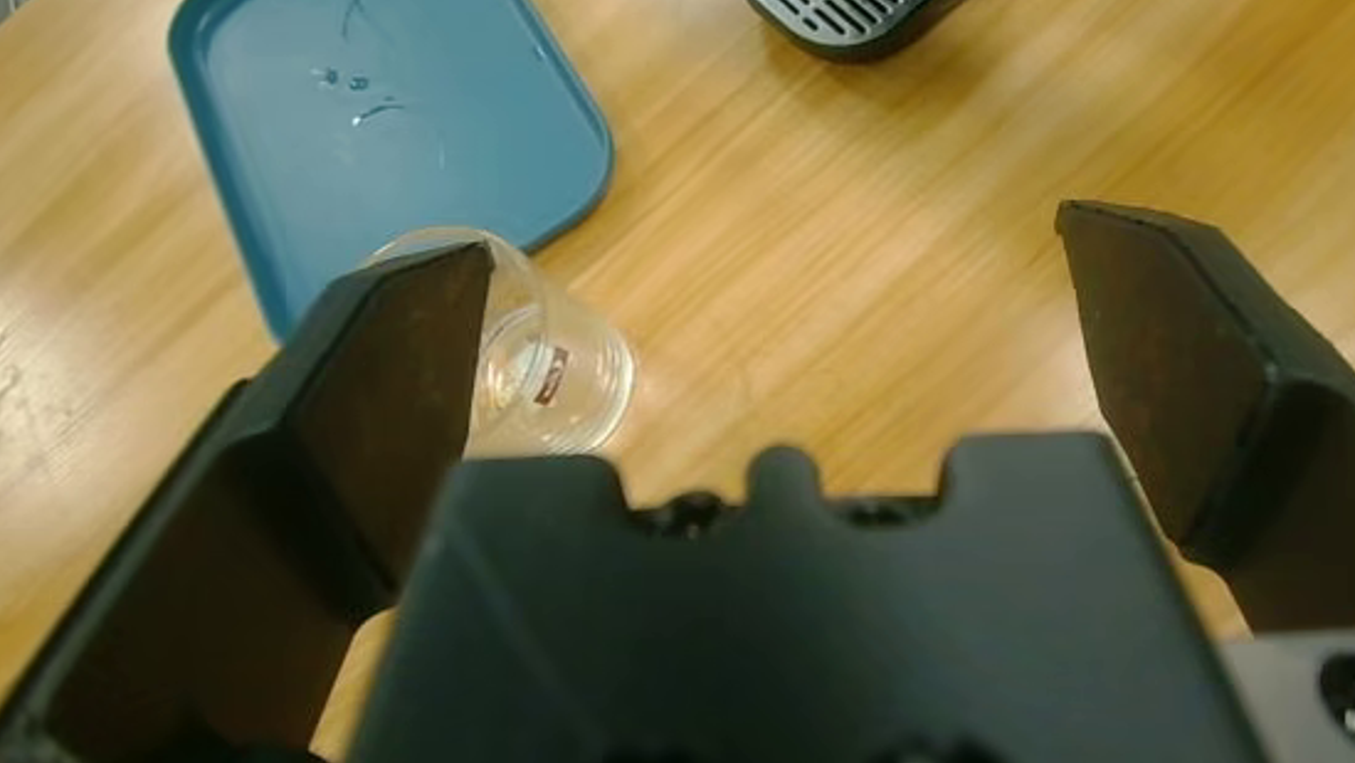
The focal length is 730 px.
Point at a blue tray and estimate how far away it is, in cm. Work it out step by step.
Pixel: (378, 87)
Endpoints: (206, 151), (541, 26)
Apparent span = √((541 - 206)² + (151 - 26)²) = 358 px
Real span ≈ 17.6 cm
Depth = focal length × real span / apparent span = 730 × 17.6 / 358 = 35.9 cm
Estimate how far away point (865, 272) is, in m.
0.289
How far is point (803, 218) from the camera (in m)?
0.300
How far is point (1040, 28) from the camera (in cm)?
30.6
